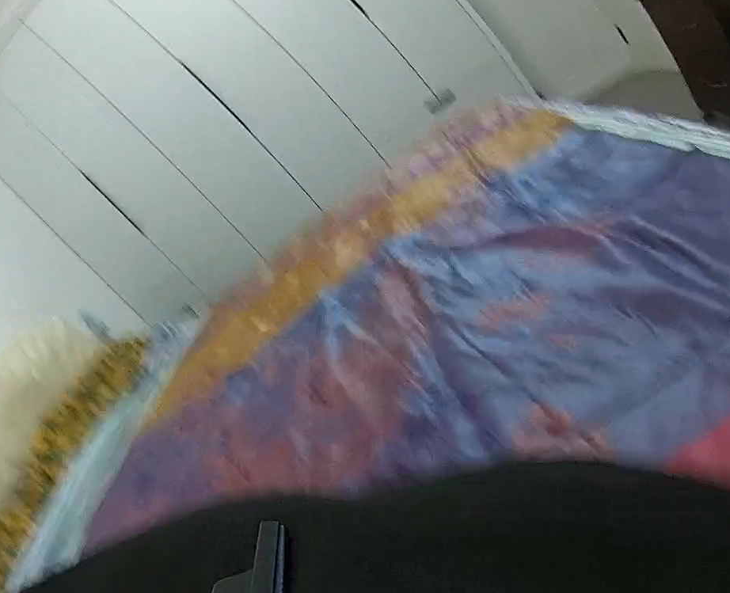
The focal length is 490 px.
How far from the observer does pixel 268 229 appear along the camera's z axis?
2.354 m

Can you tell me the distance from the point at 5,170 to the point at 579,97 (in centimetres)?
304.2

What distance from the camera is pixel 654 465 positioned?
22.0cm

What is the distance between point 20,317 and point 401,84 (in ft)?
6.413

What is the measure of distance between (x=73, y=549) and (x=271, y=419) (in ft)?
1.782

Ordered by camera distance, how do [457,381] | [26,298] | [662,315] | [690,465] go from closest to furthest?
[690,465] → [662,315] → [457,381] → [26,298]

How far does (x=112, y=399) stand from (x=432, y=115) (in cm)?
180.5

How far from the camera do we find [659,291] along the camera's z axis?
1.051 feet

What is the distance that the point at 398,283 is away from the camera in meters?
0.667

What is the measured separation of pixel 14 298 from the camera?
5.549 feet

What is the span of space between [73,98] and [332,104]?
1.249 meters

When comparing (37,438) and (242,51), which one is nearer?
(37,438)

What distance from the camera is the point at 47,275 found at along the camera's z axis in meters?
1.970

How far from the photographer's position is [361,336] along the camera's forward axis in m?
0.616

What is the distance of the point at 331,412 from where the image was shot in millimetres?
514

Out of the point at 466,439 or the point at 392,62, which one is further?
the point at 392,62

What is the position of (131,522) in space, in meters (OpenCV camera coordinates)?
(-0.368, 0.348, 0.640)

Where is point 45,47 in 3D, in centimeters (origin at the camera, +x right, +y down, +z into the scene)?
(-145.4, -134.9, 179.7)

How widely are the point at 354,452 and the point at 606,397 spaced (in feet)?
0.775

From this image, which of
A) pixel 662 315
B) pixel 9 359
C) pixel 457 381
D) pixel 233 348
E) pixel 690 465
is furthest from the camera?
pixel 9 359

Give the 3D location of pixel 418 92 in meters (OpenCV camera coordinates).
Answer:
(0.271, -0.960, 2.122)

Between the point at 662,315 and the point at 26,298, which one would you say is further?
the point at 26,298

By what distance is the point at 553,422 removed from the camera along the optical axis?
30.2cm
